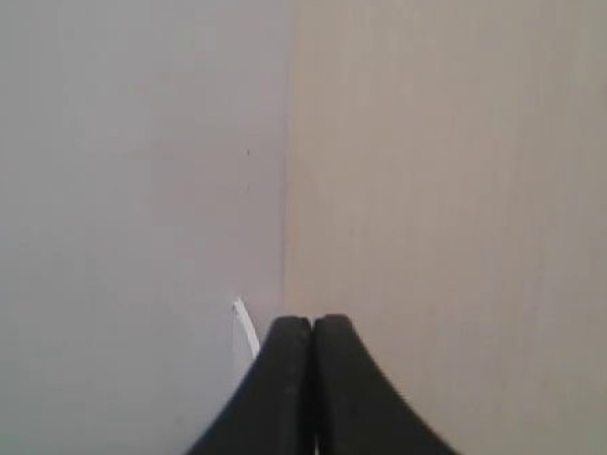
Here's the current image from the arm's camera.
How far away does the table at (524, 150) sit from the point where this was shot? 31.7 cm
Can you tell me whether the container at (248, 332) or the surface at (355, 80) is closer to the camera? the surface at (355, 80)
Distance of the wall at (73, 150) from camera < 40 cm? no
From this vantage point, how far off is the surface at (319, 17)? 55.9 cm
which is deeper the surface at (325, 82) or the surface at (202, 173) the surface at (202, 173)
